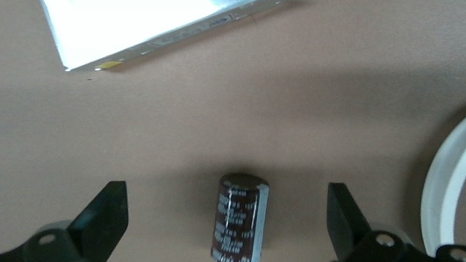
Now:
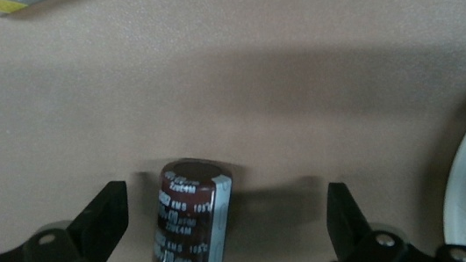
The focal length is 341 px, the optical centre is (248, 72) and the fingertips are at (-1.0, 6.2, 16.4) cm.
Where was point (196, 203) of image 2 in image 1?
[246, 203]
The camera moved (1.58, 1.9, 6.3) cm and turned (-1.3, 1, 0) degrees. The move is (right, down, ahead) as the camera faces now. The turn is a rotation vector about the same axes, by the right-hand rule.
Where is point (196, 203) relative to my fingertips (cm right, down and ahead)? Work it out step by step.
Same point in image 1: (246, 203)
Lens distortion: small
With the camera's turn undone = (246, 203) rotated by (1.3, -1, 0) degrees = (240, 194)
Parallax in x = 240 − 196 = 44 px
Pixels from centre = 240 − 248 = -8 px
Depth = (focal length × move right − pixels from centre × move ahead) ÷ parallax = (341 × 1.58 − (-8) × 6.3) ÷ 44 = (538.78 − (-50.4)) ÷ 44 = 589.18 ÷ 44 = 13.4 cm
Right of the camera = (x − centre x) × depth ÷ focal length = (196 − 248) × 13.4 ÷ 341 = -2.0 cm
Down from the camera = (y − centre y) × depth ÷ focal length = (203 − 72) × 13.4 ÷ 341 = 5.1 cm
Offset = (right, down, depth) − fingertips = (-2.0, 5.1, 13.4) − (-1.0, 6.2, 16.4) = (-1.0, -1.1, -3.0) cm
Between the fingers? maybe
